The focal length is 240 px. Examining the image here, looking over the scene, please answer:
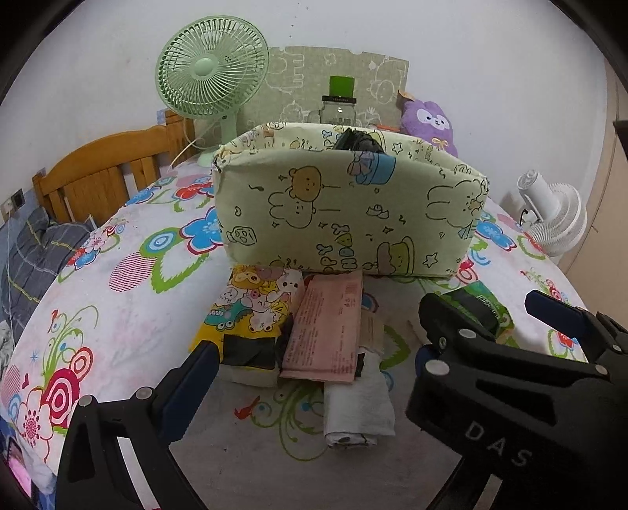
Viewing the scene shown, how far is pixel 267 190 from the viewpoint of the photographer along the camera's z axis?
139 mm

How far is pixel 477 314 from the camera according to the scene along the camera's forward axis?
0.13m

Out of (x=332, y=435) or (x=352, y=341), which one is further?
(x=352, y=341)

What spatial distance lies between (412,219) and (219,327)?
0.453 ft

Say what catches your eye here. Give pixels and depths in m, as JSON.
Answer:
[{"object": "pink packet", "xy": [327, 327], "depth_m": 0.135}]

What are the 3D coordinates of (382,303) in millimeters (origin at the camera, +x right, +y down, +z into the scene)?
(48, 21, 173)

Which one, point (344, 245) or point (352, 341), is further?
point (344, 245)

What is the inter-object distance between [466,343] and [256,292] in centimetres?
11.6

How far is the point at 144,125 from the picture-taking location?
0.47 metres

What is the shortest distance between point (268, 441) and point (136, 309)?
143mm

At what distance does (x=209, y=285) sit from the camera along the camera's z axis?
0.589 feet

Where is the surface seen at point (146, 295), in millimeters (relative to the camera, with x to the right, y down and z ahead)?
(-143, 17, 166)

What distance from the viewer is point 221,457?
0.09 metres

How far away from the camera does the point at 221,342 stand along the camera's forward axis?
4.56 inches

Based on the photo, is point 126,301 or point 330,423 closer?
point 330,423

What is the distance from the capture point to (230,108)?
343 mm

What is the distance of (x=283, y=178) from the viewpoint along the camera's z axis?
0.441 feet

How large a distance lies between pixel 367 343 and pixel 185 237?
0.689 feet
